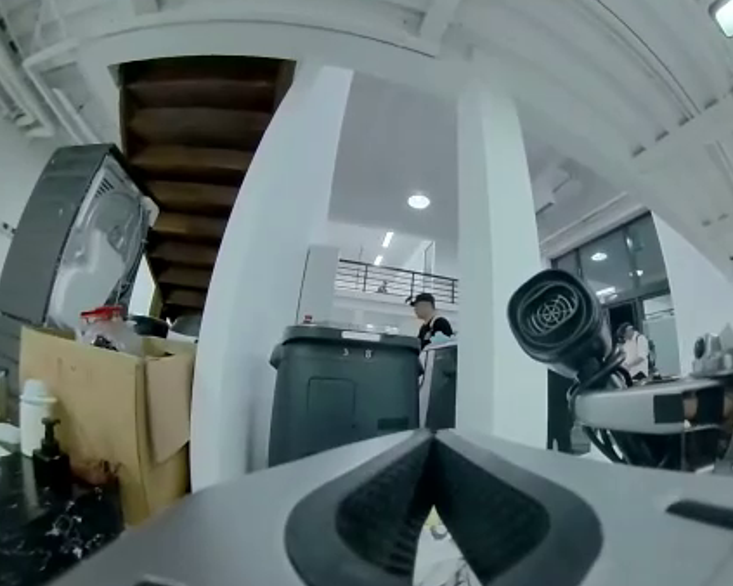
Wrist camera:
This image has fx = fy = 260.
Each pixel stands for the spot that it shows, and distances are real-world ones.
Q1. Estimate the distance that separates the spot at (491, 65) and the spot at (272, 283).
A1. 1.64 m

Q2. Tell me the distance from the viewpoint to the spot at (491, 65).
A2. 1.07 m

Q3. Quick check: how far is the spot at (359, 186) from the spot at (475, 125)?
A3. 5.12 m

